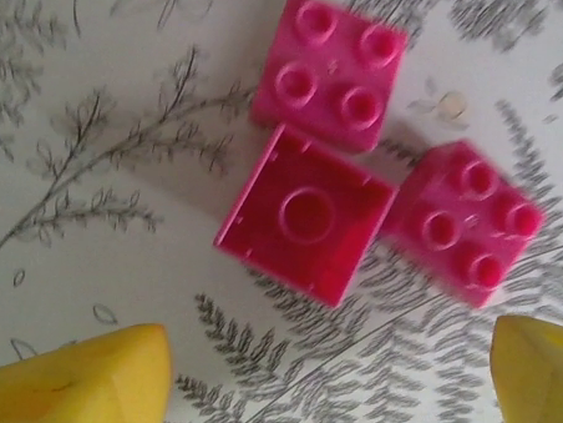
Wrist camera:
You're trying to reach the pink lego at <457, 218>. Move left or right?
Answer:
right
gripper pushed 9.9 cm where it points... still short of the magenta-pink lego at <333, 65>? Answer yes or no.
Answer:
No
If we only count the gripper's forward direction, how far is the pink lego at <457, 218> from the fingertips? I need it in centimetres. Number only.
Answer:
3.4
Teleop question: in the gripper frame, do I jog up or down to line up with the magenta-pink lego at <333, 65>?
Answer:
up
